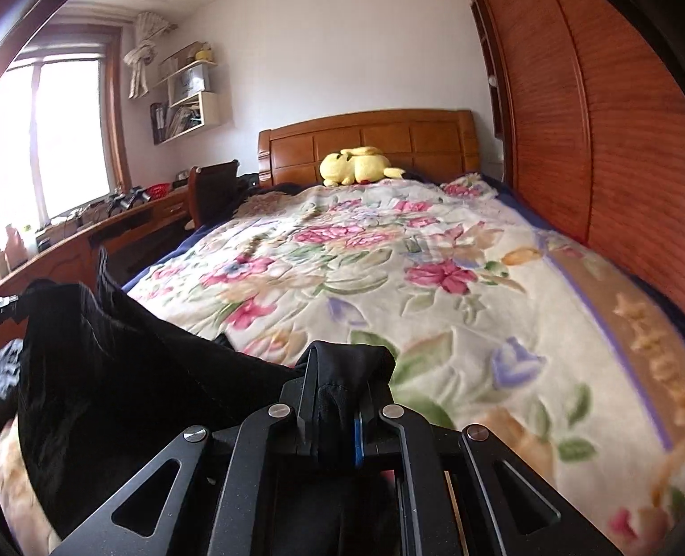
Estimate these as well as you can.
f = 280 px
[request] How far is the point at (542, 260) from me, looking through this camera? Measure in m. A rough figure will do. Answer in JSON.
[reply] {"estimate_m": 0.42}
[request] In terms of distance from the camera, by what margin does the point at (162, 87) exceed the point at (508, 400)? Measure in m. A rough figure will do. Answer in JSON.
[reply] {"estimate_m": 1.24}
[request] What depth does the camera see the point at (167, 205) at? Measure in m. A rough figure will do. Answer in JSON.
[reply] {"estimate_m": 1.45}
[request] What's the length of the vector from the point at (508, 400) to the point at (542, 150)? Measure in m. A rough figure will do. Answer in JSON.
[reply] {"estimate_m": 1.05}
[request] Check if the point at (542, 150) is closer to camera than the point at (386, 276). Answer in JSON.
[reply] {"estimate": false}
[request] I'd like the distance from the camera to the point at (427, 441). Measure in m. A rough figure will do. Answer in JSON.
[reply] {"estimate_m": 0.06}
